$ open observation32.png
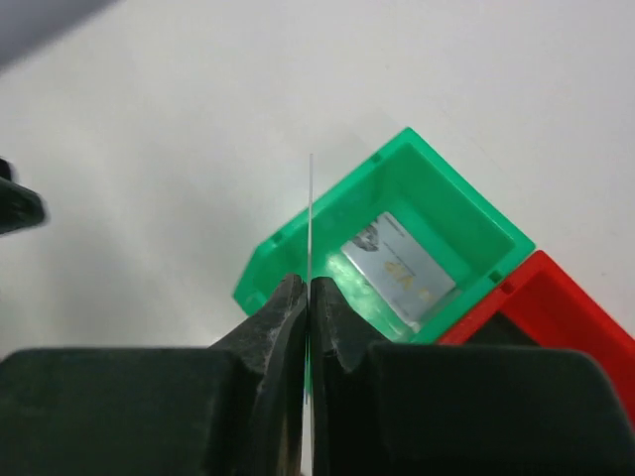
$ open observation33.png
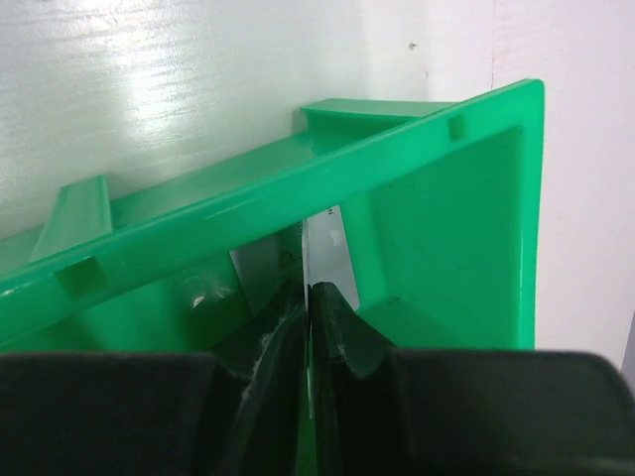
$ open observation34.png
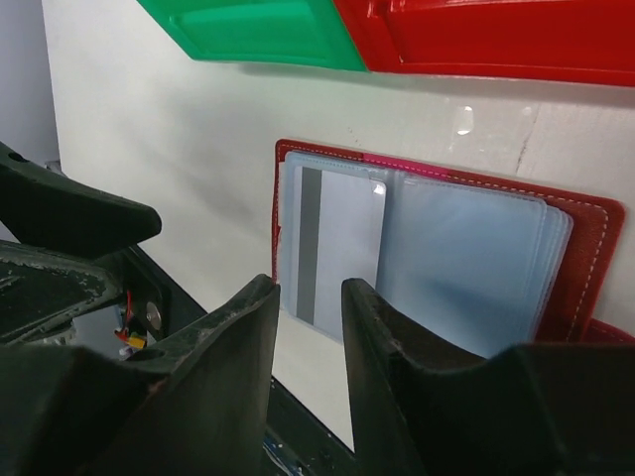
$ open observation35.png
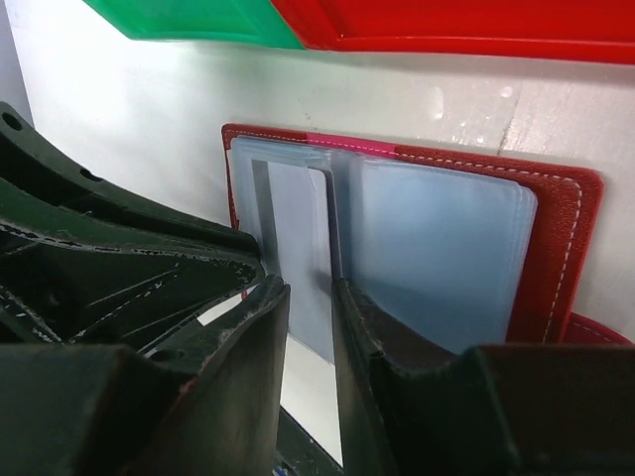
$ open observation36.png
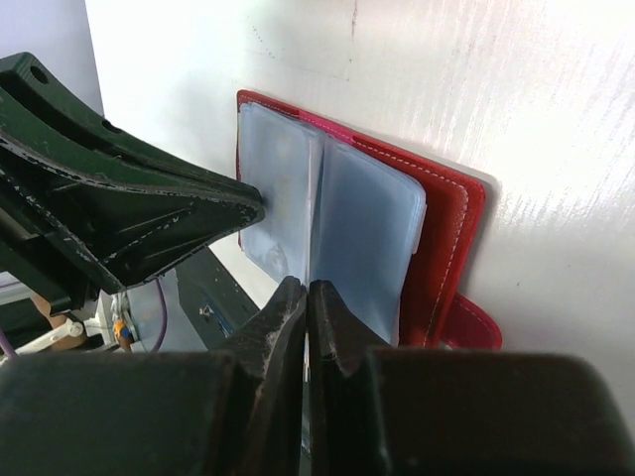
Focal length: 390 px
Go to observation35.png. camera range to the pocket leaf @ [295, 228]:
0.168 m
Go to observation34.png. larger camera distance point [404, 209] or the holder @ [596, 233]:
point [404, 209]
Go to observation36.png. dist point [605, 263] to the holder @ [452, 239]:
0.042 m
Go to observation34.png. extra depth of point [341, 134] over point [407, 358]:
0.120 m
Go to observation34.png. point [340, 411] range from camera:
0.234 m
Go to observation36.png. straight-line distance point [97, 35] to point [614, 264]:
0.605 m
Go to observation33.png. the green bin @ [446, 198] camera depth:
0.140 m
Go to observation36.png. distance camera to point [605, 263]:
0.097 m
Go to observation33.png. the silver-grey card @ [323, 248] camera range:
0.174 m
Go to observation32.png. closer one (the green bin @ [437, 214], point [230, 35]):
the green bin @ [437, 214]
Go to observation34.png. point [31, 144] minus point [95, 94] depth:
0.185 m
